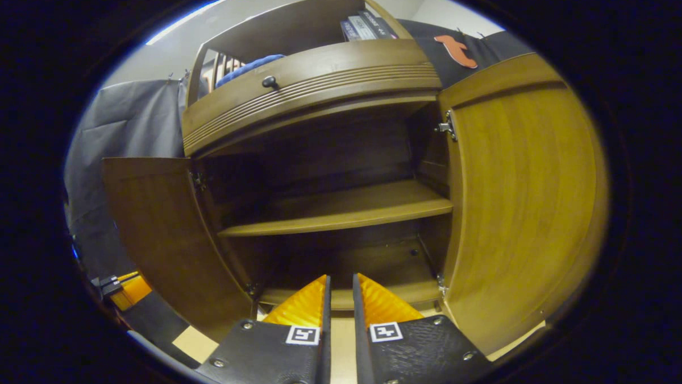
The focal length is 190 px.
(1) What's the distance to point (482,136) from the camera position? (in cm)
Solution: around 15.9 cm
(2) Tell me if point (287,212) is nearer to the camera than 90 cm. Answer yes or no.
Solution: yes
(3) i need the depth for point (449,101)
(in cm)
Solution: around 20.1 cm
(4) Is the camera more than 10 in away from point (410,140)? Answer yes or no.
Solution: yes
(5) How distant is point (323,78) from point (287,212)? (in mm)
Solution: around 352 mm
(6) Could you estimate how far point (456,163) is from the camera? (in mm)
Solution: around 241 mm
